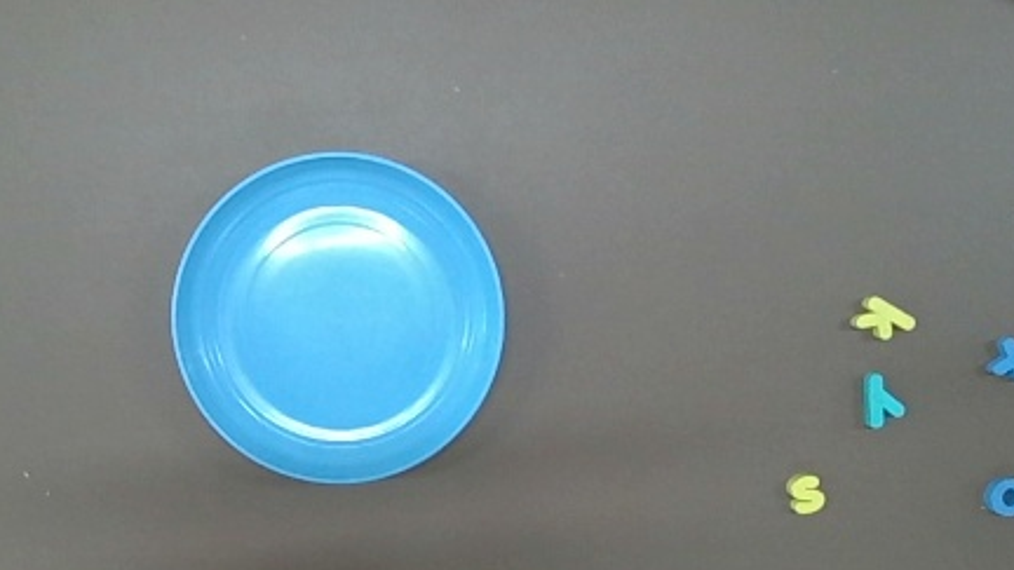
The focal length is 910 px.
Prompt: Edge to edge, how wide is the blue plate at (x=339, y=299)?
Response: 19.8 centimetres, roughly.

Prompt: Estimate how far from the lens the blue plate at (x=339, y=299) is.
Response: Its depth is about 55.5 centimetres.

